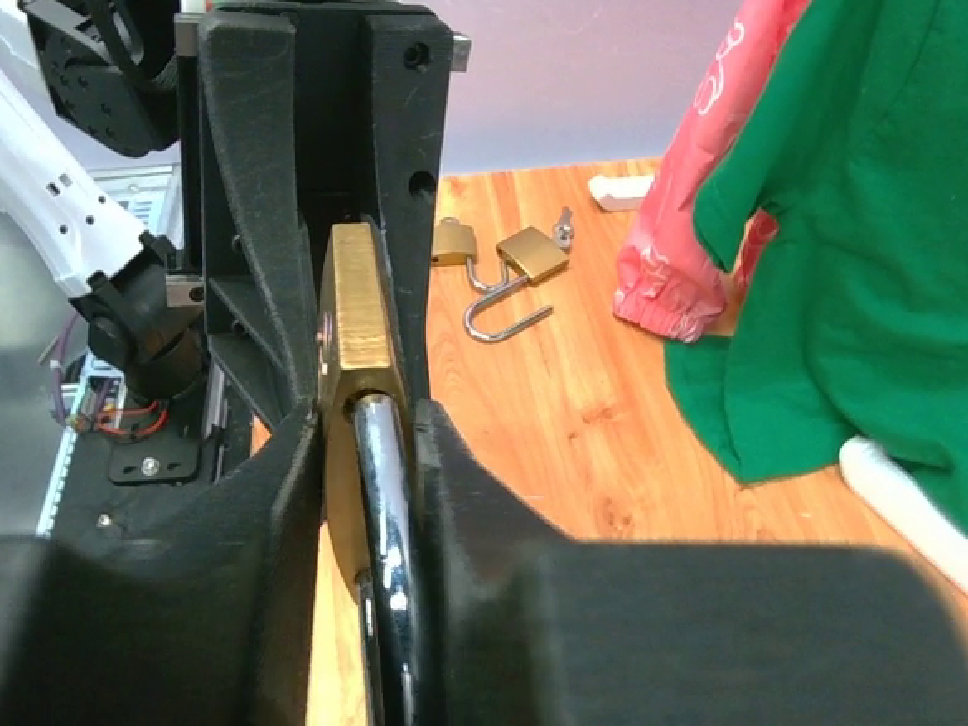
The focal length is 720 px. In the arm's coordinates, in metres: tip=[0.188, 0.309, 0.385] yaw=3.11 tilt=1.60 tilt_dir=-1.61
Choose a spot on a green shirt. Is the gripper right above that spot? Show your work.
Green shirt: pixel (920, 154)
Spot straight below the gripper: (376, 417)
Gap right in the picture ≈ 0.293 m
Gap up in the picture ≈ 0.249 m
Picture right, in the arm's axes = (cos(yaw), sin(yaw)) = (cos(3.11), sin(3.11)) = (-1.000, 0.032)
Picture up, in the arm's axes = (-sin(yaw), cos(yaw)) = (-0.032, -1.000)
Move = gap right × picture right + gap up × picture up = 0.293 × (-1.000, 0.032) + 0.249 × (-0.032, -1.000) = (-0.301, -0.240) m
New position = tip + move = (0.188, 0.309) + (-0.301, -0.240) = (-0.113, 0.069) m
Distance to move = √((-0.301)² + (-0.240)²) = 0.385 m
Lined up (within 0.02 m)? 0.385 ≥ 0.02, so no
